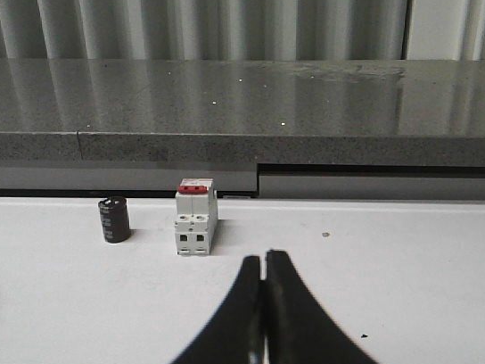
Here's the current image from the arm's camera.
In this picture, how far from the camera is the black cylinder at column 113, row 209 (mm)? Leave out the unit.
487

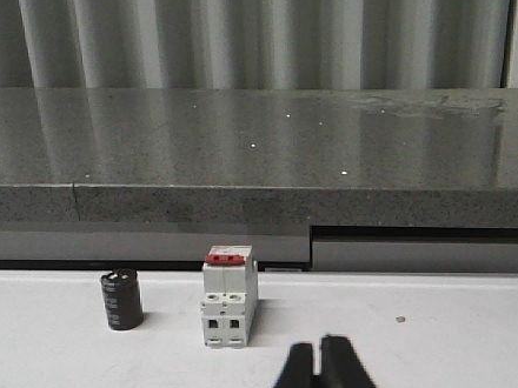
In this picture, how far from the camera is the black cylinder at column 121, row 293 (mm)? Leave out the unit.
487

